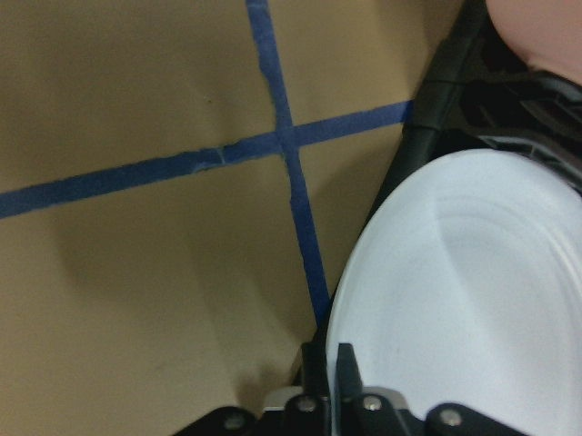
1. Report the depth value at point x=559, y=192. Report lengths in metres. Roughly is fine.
It's about 0.21 metres away.
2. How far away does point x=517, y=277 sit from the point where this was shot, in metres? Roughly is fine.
It's about 0.22 metres away.
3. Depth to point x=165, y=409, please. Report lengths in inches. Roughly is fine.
8 inches from the camera.
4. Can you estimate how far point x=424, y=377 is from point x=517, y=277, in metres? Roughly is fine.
About 0.07 metres apart.
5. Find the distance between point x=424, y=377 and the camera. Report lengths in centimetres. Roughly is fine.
Depth: 20 centimetres.
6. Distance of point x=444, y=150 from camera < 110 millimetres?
no
